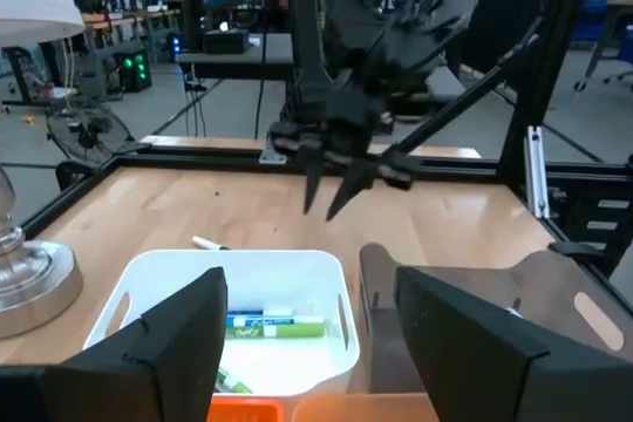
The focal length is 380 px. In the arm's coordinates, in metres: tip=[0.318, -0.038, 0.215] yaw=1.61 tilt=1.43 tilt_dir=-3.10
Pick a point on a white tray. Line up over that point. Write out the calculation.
White tray: at (286, 368)
Going straight down, the gripper lands: below the picture
Gap right in the picture ≈ 0.005 m
Gap up in the picture ≈ 0.149 m
Picture right, in the arm's axes = (cos(yaw), sin(yaw)) = (cos(1.61), sin(1.61)) = (-0.039, 0.999)
Picture up, in the arm's axes = (-sin(yaw), cos(yaw)) = (-0.999, -0.039)
Move = gap right × picture right + gap up × picture up = 0.005 × (-0.039, 0.999) + 0.149 × (-0.999, -0.039) = (-0.149, -0.001) m
Goal = tip + move = (0.318, -0.038) + (-0.149, -0.001) = (0.169, -0.039) m
Length of the move = √((-0.149)² + (-0.001)²) = 0.149 m
Lined up before moving (within 0.02 m)? 0.149 ≥ 0.02, so no
